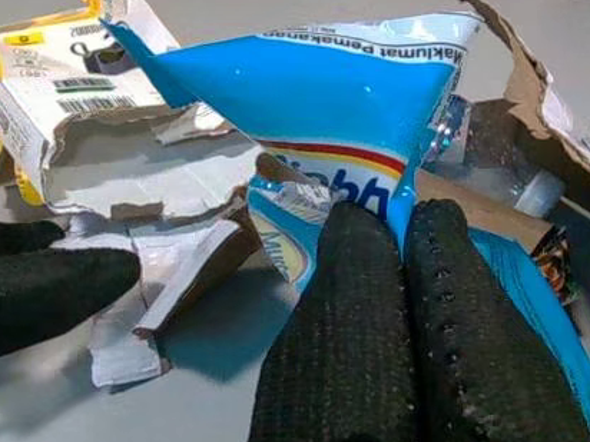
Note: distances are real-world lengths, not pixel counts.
Euclidean distance pixel (x=95, y=59) to pixel (x=285, y=159) = 30.5 cm
pixel (x=320, y=125) camera depth = 9.7 cm
pixel (x=156, y=246) camera depth = 24.5 cm
depth of pixel (x=95, y=59) = 36.7 cm
depth reading for pixel (x=52, y=342) = 24.2 cm
